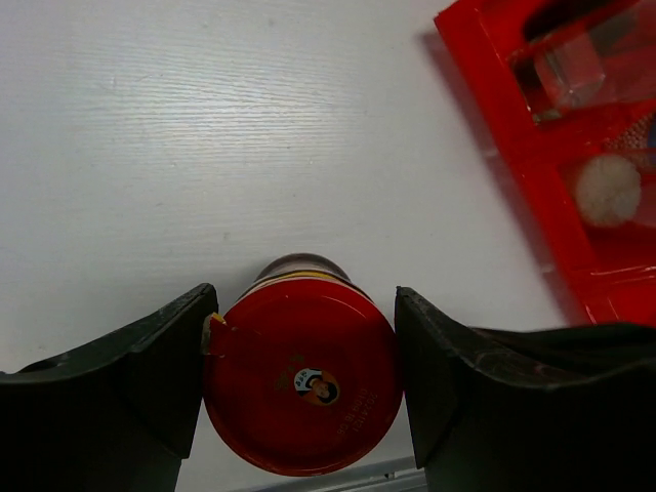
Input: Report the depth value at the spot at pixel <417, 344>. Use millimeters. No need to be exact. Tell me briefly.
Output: It's 110 millimeters away.
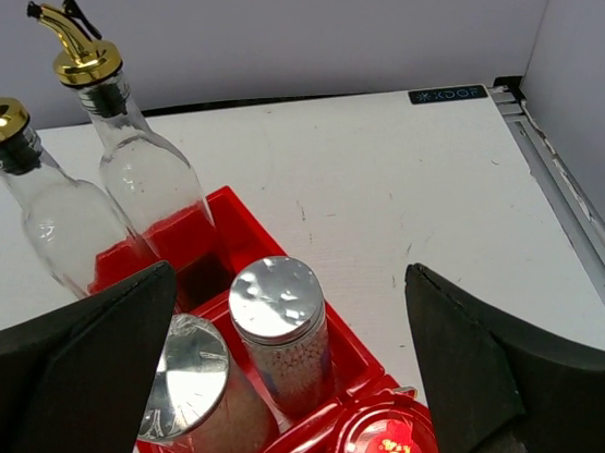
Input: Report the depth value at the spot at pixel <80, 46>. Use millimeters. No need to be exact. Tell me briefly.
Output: It's 224 millimeters away.
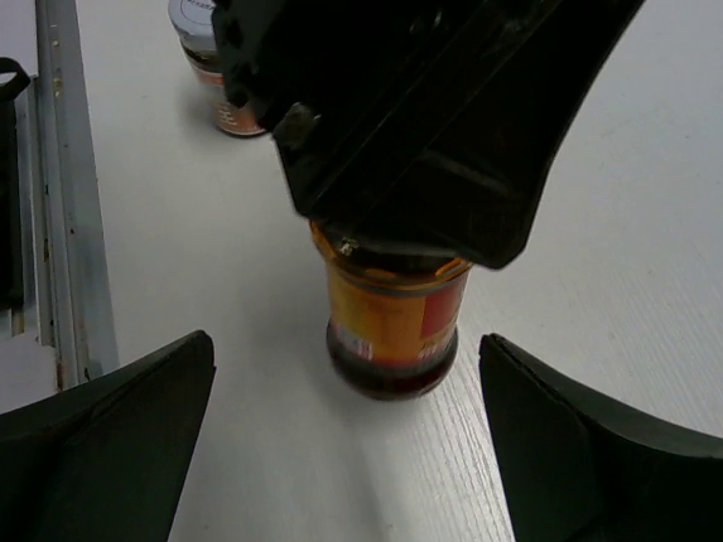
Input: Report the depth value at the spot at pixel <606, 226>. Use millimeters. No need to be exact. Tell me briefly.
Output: It's 344 millimeters away.
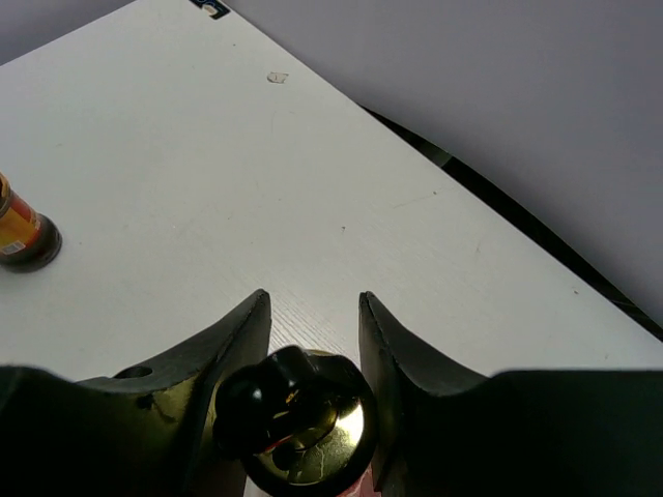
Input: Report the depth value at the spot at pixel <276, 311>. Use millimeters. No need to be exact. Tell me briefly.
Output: It's 457 millimeters away.
